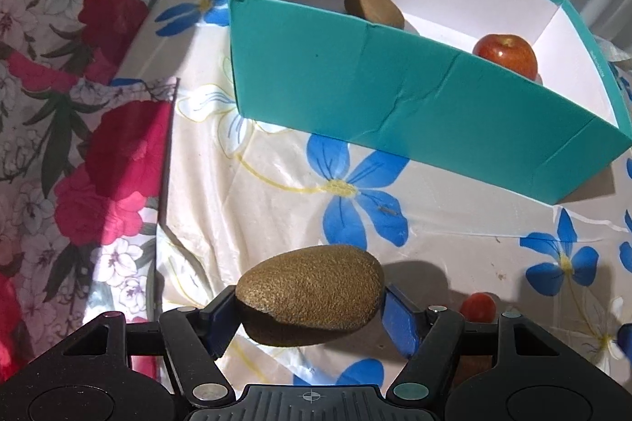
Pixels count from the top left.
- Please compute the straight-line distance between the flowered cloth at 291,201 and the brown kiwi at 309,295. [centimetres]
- I'd say 11.1 centimetres.
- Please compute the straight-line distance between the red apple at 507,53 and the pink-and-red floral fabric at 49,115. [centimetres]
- I'd say 40.5 centimetres.
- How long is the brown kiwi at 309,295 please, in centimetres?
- I make the brown kiwi at 309,295 about 5.8 centimetres.
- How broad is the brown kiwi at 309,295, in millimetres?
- About 40 millimetres, judging by the image.
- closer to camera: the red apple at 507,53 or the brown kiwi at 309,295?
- The brown kiwi is closest.
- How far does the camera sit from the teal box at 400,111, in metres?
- 0.206 metres or so.
